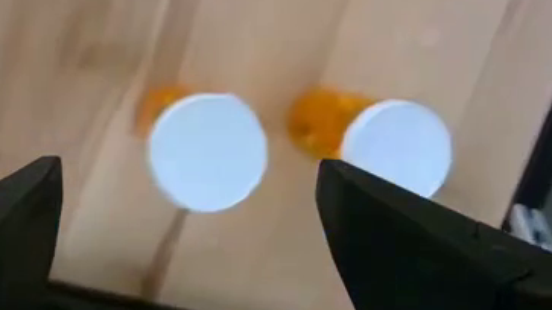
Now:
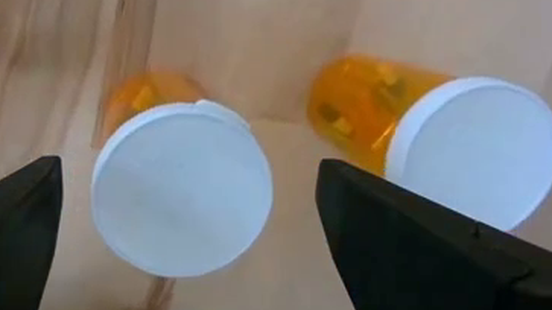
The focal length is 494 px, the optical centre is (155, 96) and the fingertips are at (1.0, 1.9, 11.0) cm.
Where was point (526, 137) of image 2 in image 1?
[425, 144]
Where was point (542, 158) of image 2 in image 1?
[435, 159]
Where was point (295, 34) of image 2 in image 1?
[284, 67]
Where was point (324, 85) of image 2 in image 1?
[302, 108]
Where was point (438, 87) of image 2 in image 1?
[372, 106]
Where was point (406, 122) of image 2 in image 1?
[349, 132]
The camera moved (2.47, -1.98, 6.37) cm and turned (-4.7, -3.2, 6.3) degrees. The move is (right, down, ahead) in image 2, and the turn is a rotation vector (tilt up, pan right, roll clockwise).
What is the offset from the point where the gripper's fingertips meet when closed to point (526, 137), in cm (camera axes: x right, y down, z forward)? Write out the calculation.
Match in image 1: (425, 144)
Lens distortion: small
Corrected for the turn = (425, 144) rotated by (4.7, 3.2, -6.3) degrees = (463, 72)
Parallax in y = 72 − 137 = -65 px
Pixels from centre = 72 − 96 = -24 px
Depth = (focal length × move down − pixels from centre × move ahead) / parallax = (494 × (-1.98) − (-24) × 6.37) / (-65) = (-978.12 − (-152.88)) / (-65) = -825.24 / (-65) = 12.7 cm
Right of the camera ≈ 9.7 cm
Down from the camera ≈ 1.1 cm
From the fingertips = (right, down, depth) − fingertips = (9.7, 1.1, 12.7) − (1.0, 1.9, 11.0) = (8.7, -0.8, 1.7) cm
If I closed now, would that point be between the fingertips? no
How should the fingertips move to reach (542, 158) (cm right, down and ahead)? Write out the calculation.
Match in image 1: (435, 159)
Lens distortion: small
Corrected for the turn = (435, 159) rotated by (4.7, 3.2, -6.3) degrees = (474, 86)
Parallax in y = 86 − 158 = -72 px
Pixels from centre = 86 − 96 = -10 px
Depth = (focal length × move down − pixels from centre × move ahead) / parallax = (494 × (-1.98) − (-10) × 6.37) / (-72) = (-978.12 − (-63.7)) / (-72) = -914.42 / (-72) = 12.7 cm
Right of the camera ≈ 10.1 cm
Down from the camera ≈ 1.6 cm
From the fingertips = (right, down, depth) − fingertips = (10.1, 1.6, 12.7) − (1.0, 1.9, 11.0) = (9.1, -0.3, 1.7) cm
If I closed now, would that point be between the fingertips? no
